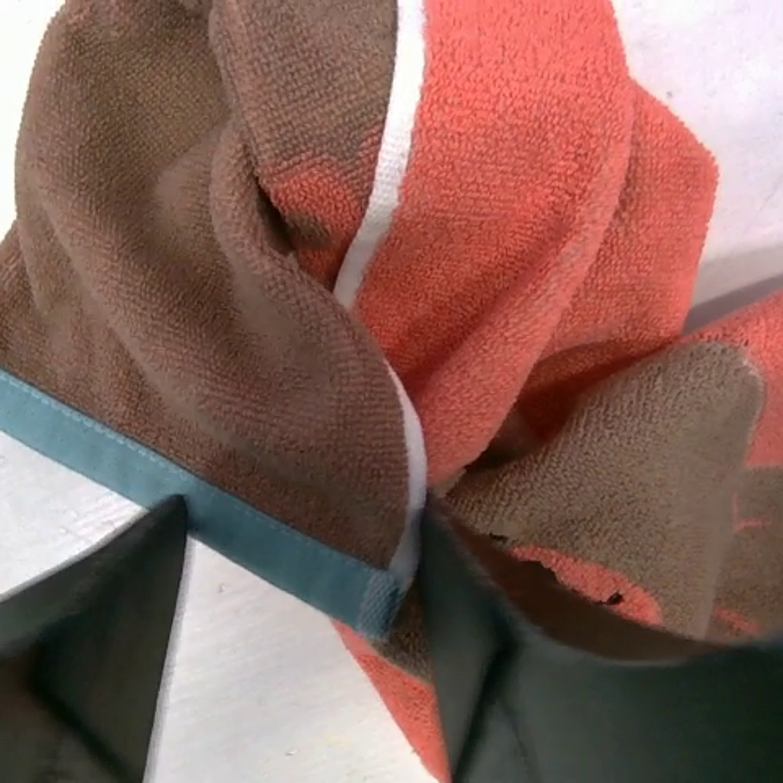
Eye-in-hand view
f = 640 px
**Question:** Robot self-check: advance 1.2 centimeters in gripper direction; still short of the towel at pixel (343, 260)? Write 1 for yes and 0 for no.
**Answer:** 1

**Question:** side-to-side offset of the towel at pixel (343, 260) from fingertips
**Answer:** Estimate: 1.0 centimeters right.

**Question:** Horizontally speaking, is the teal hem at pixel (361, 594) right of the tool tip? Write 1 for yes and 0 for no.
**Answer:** 1

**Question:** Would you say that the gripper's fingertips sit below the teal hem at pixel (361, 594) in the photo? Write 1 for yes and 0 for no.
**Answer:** 0.

